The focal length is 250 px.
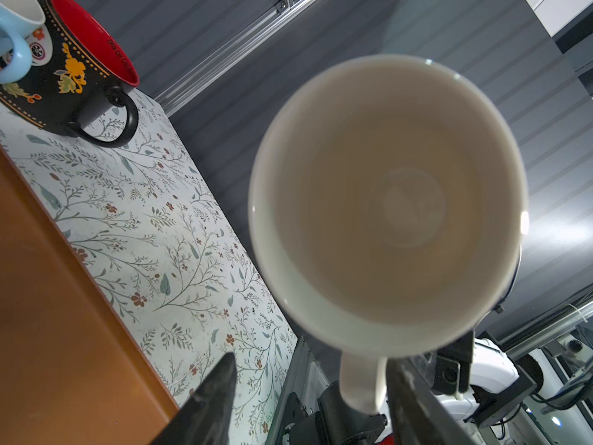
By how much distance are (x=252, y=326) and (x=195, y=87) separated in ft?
2.07

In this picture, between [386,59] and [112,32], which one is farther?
[112,32]

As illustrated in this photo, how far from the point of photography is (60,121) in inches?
12.86

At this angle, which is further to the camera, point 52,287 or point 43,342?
point 52,287

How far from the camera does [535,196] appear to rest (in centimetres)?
59.4

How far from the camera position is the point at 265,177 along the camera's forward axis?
0.295 ft

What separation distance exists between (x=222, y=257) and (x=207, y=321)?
16.9 cm

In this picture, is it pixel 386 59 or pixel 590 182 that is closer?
pixel 386 59

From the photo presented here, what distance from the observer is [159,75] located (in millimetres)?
670

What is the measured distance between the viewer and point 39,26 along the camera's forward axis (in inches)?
10.14

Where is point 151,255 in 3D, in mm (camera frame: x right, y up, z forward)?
(-205, -44, 368)

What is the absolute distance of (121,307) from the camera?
0.938 feet

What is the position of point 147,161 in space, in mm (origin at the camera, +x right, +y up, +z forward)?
(-281, 108, 493)

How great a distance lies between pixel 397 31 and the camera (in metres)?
0.65

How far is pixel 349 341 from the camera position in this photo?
7.8cm

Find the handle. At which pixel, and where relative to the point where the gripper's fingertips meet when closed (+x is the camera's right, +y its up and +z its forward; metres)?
(363, 381), offset (0.019, -0.002, -0.006)

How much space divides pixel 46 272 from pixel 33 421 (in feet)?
0.36

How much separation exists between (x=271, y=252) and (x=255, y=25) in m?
0.78
